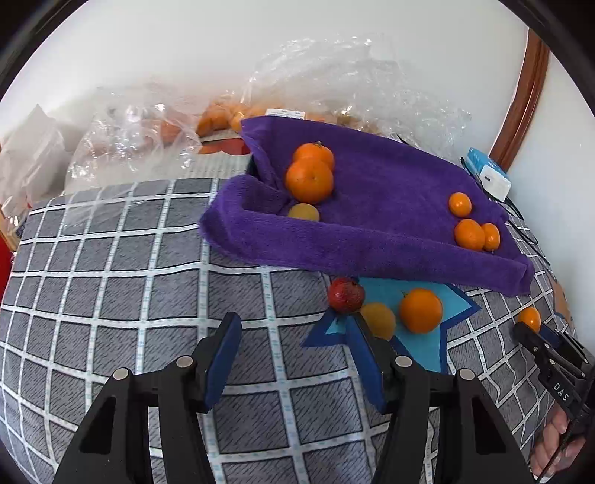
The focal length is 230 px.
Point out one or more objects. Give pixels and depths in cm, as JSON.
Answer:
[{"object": "yellow fruit", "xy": [379, 320], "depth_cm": 12.3}, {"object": "red fruit", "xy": [345, 295], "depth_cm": 13.2}, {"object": "mandarin", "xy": [309, 180], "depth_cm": 17.8}, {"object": "orange", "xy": [421, 310], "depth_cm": 12.9}, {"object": "purple towel", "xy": [372, 223], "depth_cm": 19.4}]

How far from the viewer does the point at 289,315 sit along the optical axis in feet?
0.453

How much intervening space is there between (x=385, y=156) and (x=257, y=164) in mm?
195

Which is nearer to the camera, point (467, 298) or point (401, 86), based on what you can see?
point (467, 298)

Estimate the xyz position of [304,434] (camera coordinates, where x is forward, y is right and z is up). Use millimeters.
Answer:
(94, 5, -91)

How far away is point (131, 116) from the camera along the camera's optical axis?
18.5 cm

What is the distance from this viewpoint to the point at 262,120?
24.1 centimetres

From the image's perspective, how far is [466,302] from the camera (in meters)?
0.164

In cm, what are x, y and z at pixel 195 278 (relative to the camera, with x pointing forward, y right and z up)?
(13.7, -6.3, -1.3)

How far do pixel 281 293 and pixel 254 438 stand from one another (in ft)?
0.295

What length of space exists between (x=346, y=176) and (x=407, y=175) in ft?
0.352

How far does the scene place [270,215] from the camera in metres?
0.135

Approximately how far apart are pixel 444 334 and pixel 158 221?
24.5 centimetres

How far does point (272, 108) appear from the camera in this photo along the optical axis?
281 millimetres

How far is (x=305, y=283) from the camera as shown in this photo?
15.3 centimetres

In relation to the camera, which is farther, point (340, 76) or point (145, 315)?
point (340, 76)

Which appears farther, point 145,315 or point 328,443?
point 145,315

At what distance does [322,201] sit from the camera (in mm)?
200
